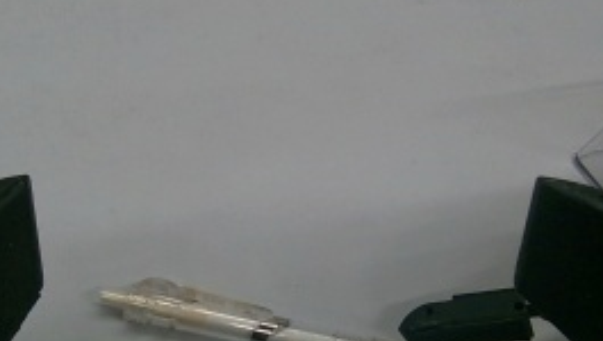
### From the camera's point of view, is point 556,239 or point 174,312 farther away? Tell me briefly.
Looks like point 174,312.

### What is the depth value of point 340,53? Tell me briefly.
28.2 centimeters, roughly.

### Answer this for the image: point 164,303 closer to the camera than point 299,135?
yep

